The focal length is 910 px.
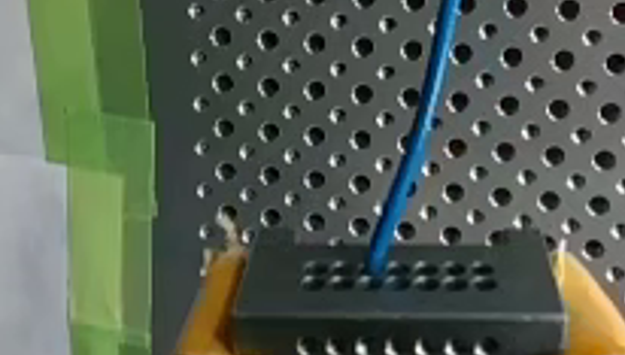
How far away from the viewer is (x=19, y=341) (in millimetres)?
468

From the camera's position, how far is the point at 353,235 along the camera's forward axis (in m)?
0.40

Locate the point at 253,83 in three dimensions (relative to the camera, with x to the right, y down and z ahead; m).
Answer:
(-0.025, -0.039, 0.385)

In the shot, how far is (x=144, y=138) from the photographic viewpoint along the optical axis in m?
0.41

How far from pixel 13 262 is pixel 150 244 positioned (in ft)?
0.24

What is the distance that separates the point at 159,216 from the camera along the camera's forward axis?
0.42 meters

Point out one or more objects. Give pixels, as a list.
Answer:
- black connector (398, 295)

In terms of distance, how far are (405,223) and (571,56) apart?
101 millimetres

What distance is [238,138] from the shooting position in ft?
1.30

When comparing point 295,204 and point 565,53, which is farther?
point 295,204

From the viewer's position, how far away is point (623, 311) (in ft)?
1.26

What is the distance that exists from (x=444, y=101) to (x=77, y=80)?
0.522 ft

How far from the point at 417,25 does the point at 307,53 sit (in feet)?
0.15

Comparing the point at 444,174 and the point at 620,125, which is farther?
the point at 444,174

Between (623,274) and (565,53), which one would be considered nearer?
(565,53)

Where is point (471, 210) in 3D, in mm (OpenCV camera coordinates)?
(67, 14, 383)

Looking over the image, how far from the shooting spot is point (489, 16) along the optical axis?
13.83 inches

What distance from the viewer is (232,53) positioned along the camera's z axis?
38.2 cm
